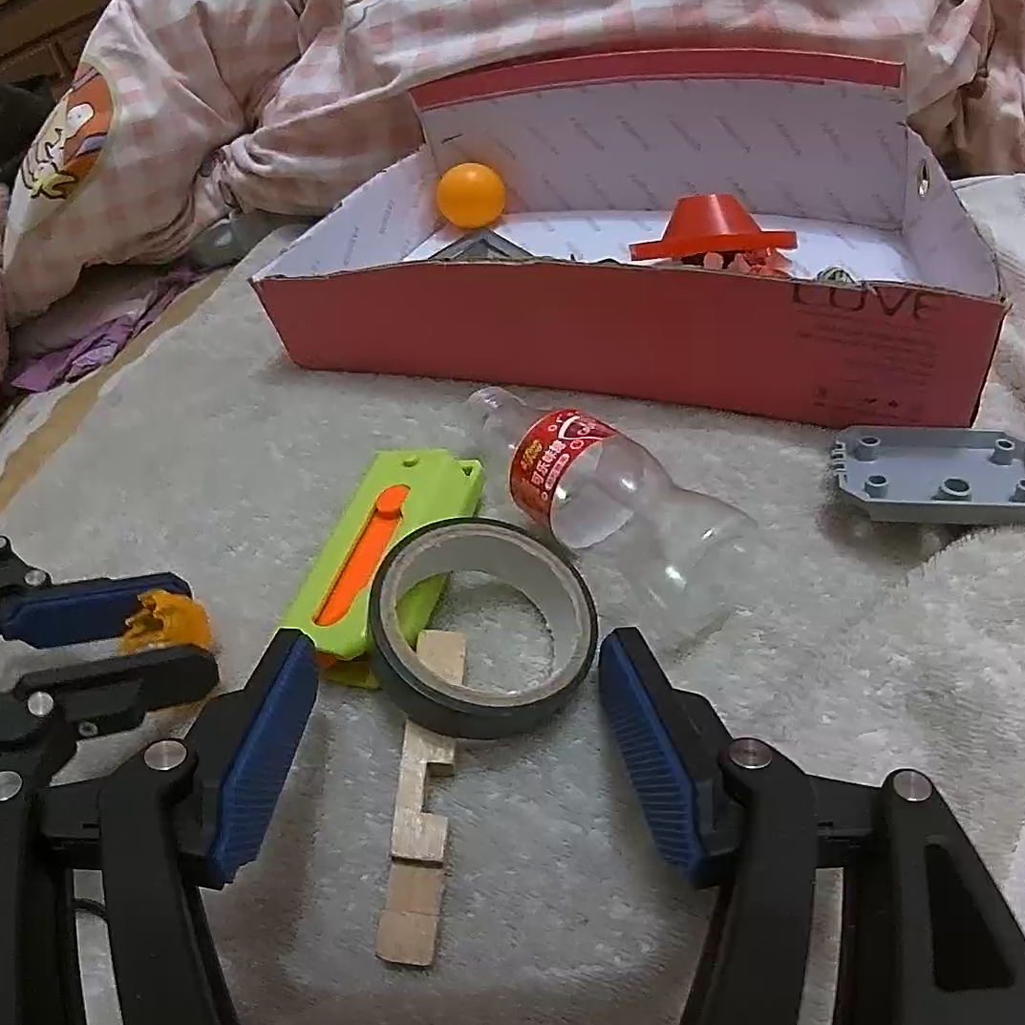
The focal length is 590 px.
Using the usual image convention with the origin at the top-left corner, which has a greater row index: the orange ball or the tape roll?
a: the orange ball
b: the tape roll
b

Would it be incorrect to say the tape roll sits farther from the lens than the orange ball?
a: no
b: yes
b

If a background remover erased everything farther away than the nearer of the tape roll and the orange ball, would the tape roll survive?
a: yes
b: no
a

